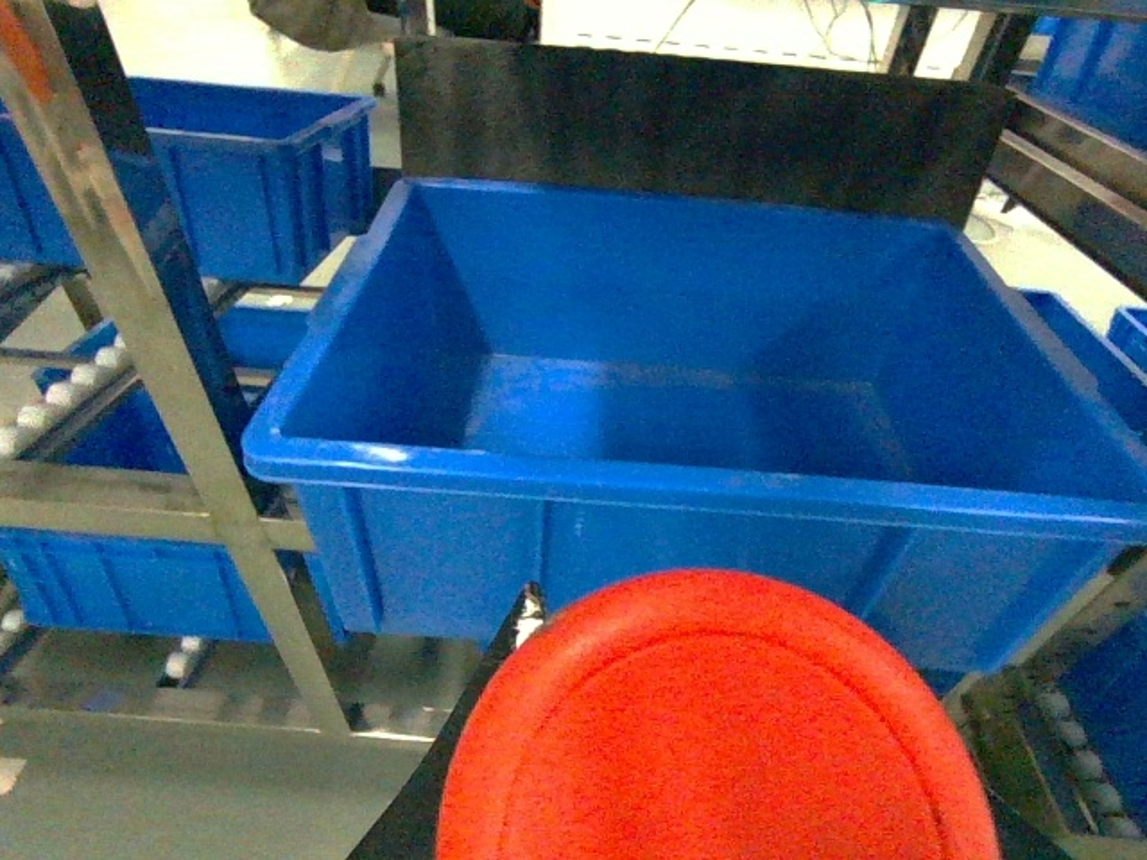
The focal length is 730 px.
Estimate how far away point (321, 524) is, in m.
0.360
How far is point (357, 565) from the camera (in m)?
0.376
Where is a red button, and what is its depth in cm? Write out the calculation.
Position in the image: (715, 744)
Edges: (470, 714), (945, 714)
Apparent span = 945 - 470 = 475 px
Actual span: about 4.4 cm
Depth = focal length * actual span / apparent span = 730 * 4.4 / 475 = 6.8 cm
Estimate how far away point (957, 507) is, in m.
0.323
